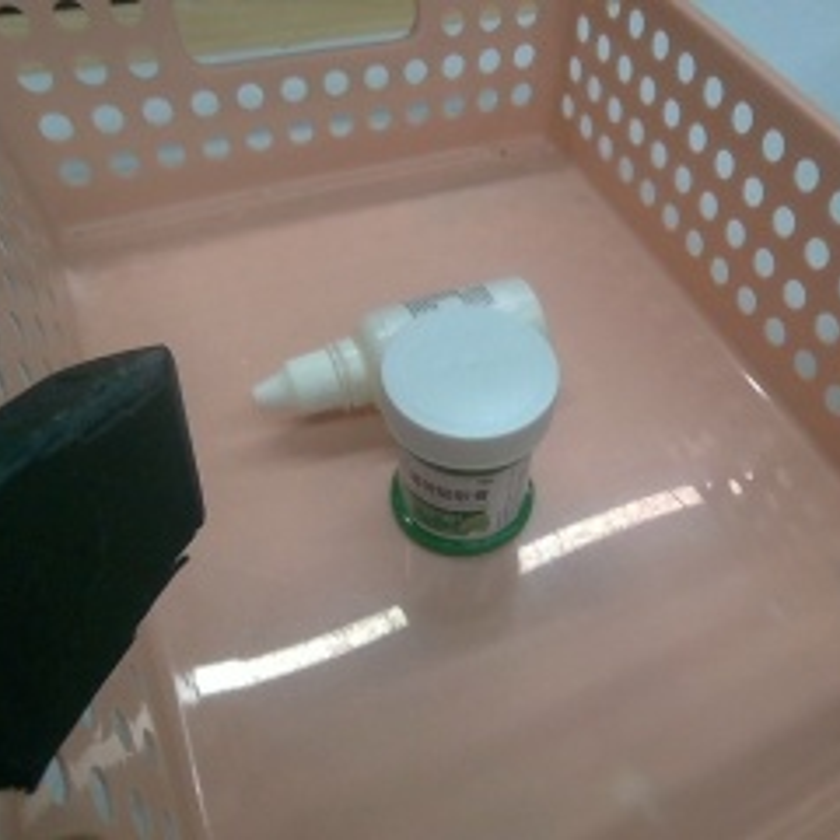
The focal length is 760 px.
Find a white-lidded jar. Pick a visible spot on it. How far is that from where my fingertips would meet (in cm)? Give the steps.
Where the fingertips would meet: pixel (569, 387), depth ≈ 10.8 cm
White-lidded jar: pixel (470, 372), depth ≈ 17.3 cm
Forward = object depth - fingertip depth = 17.3 - 10.8 = 6.5 cm
Right of the fingertips ≈ -2.0 cm
Down from the fingertips ≈ -0.6 cm
Straight-line distance = √(forward² + right² + down²) = √(6.5² + (-2.0)² + (-0.6)²) = 6.8 cm
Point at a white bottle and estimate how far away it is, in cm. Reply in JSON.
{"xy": [327, 379], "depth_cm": 20.8}
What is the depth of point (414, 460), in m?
0.17
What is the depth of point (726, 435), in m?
0.24
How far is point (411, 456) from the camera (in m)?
0.17
